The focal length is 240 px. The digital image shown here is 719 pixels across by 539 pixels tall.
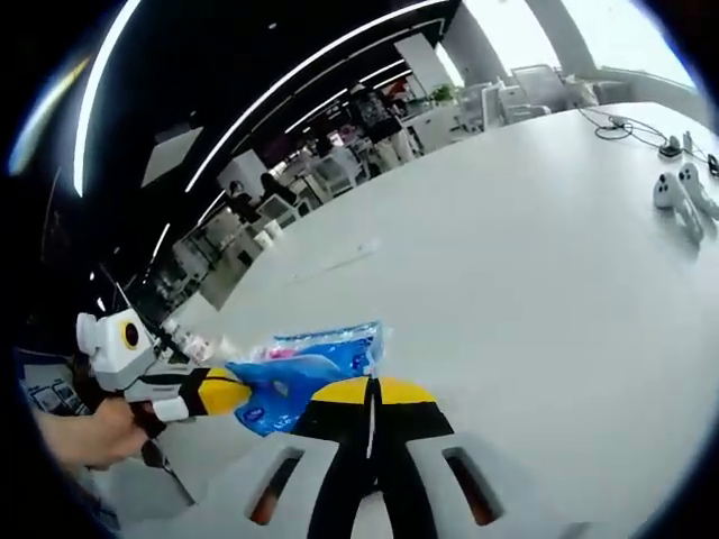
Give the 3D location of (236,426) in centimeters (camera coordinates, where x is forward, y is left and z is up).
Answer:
(29.0, 22.6, -25.7)

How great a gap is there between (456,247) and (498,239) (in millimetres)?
67

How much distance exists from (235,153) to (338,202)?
5484 mm

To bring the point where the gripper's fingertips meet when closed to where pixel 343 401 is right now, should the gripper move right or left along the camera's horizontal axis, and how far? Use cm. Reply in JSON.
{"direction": "left", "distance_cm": 2.2}

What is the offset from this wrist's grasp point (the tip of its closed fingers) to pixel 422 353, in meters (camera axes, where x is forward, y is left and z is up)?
(0.117, -0.045, -0.032)

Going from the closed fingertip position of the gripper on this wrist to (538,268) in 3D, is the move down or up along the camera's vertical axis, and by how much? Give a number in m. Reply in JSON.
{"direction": "up", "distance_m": 0.061}

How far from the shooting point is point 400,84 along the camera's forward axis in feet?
13.649

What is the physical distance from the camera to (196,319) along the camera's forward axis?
1723 millimetres

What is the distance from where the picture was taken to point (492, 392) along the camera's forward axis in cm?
17.0

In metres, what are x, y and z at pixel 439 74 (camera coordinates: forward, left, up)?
(3.706, -1.515, 4.398)

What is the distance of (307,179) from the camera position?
3.432 meters

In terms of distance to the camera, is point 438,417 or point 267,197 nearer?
point 438,417

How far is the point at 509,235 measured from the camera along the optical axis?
11.81 inches

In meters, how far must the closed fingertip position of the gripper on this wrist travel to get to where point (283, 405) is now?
0.098

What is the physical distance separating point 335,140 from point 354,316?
3.219 meters

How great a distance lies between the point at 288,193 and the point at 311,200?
65.5 cm

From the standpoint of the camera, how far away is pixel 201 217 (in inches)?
175.73

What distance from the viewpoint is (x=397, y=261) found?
0.407 m

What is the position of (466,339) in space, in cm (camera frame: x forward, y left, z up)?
(22.7, -10.0, -6.9)

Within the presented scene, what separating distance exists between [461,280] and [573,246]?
6.42 inches

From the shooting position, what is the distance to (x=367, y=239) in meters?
0.533

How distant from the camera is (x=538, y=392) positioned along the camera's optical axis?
0.144m

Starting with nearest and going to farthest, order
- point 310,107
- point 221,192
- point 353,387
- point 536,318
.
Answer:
point 353,387 → point 536,318 → point 310,107 → point 221,192

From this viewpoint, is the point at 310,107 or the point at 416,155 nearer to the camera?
the point at 416,155

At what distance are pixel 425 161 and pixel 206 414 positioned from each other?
0.920 metres

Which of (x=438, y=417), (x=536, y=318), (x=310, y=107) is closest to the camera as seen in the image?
(x=438, y=417)

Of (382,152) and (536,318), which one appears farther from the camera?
(382,152)
